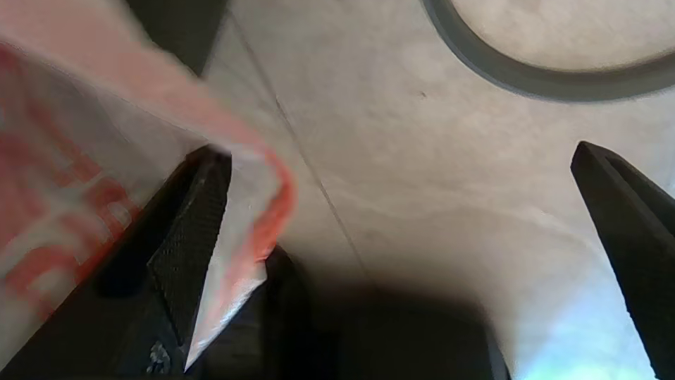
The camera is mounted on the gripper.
Could you check if pixel <598, 120> is closer to the camera than 100 millimeters? Answer in JSON. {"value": false}
camera to pixel <389, 363> longer than camera to pixel <649, 67>? Answer in JSON. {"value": true}
Pixel <567, 75> nearer to the lens than pixel <487, 173>? Answer in JSON. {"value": true}
Distance of pixel <487, 173> relative to pixel <567, 75>, in mm? Answer in JSON. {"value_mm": 110}
